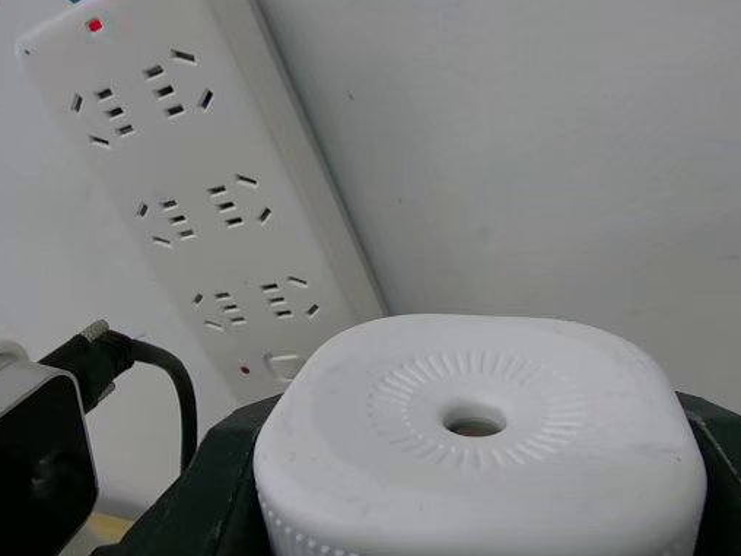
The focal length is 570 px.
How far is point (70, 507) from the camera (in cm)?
11.9
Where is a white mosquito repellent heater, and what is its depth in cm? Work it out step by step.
Position in the image: (482, 485)
Endpoints: (261, 506), (702, 506)
Size in pixels = 702 - 261 = 441 px
Real size ~ 5.0 cm
Distance = focal length * real size / size in pixels = 570 * 5.0 / 441 = 6.5 cm
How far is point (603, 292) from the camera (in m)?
0.192
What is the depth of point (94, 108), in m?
0.179
